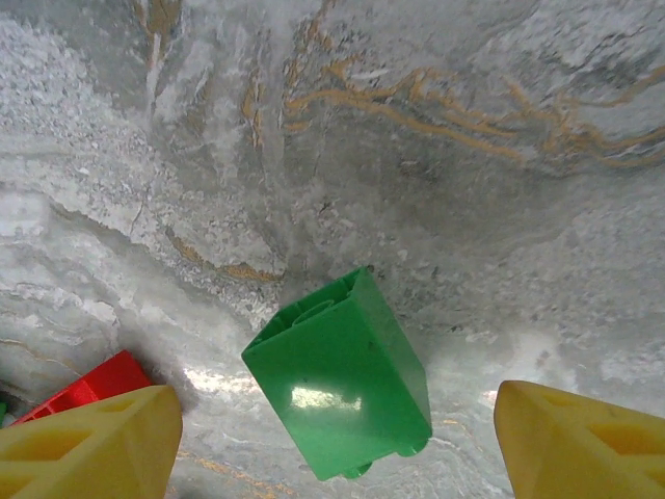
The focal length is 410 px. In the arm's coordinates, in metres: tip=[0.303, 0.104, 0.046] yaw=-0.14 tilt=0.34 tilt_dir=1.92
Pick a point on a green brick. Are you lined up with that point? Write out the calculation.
Green brick: pixel (338, 384)
Where the gripper would land: (339, 401)
Error right in the image ≈ -0.001 m
Error up in the image ≈ 0.005 m
Image right, in the arm's axes = (cos(yaw), sin(yaw)) = (cos(-0.14), sin(-0.14)) = (0.990, -0.140)
Image up, in the arm's axes = (-sin(yaw), cos(yaw)) = (0.140, 0.990)
Move = error right * image right + error up * image up = -0.001 * (0.990, -0.140) + 0.005 * (0.140, 0.990) = (0.000, 0.005) m
Goal = tip + move = (0.303, 0.104) + (0.000, 0.005) = (0.303, 0.109) m
Distance to move = sqrt(0.000^2 + 0.005^2) = 0.005 m
Lined up (within 0.02 m)? 0.005 < 0.02, so yes
